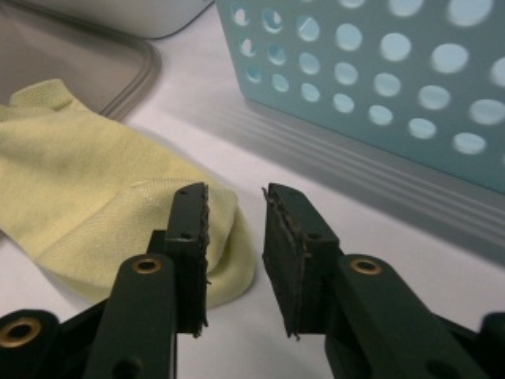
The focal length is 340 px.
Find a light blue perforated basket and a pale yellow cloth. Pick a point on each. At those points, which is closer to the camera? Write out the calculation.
Light blue perforated basket: at (411, 75), depth ≈ 10.8 cm
Pale yellow cloth: at (35, 165), depth ≈ 16.7 cm
Comparison: 10.8 < 16.7
Closer: light blue perforated basket
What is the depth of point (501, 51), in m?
0.087
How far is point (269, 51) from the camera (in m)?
0.142
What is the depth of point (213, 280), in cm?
12.3
